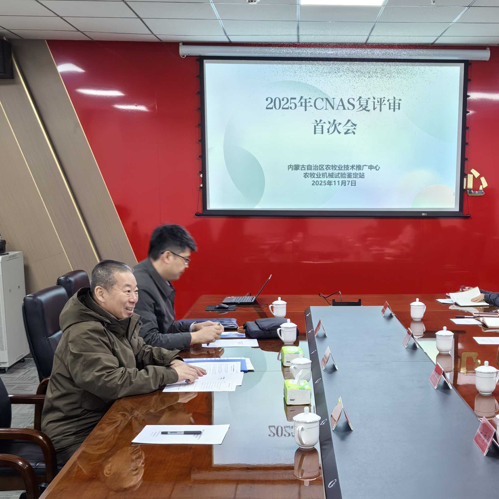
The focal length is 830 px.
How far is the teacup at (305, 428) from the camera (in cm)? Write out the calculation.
Edges: (306, 411), (306, 449)
True size ≈ 12.1 cm
Apparent size = 449 - 411 = 38 px
Depth = focal length * true size / apparent size = 830 * 12.1 / 38 = 264.3 cm
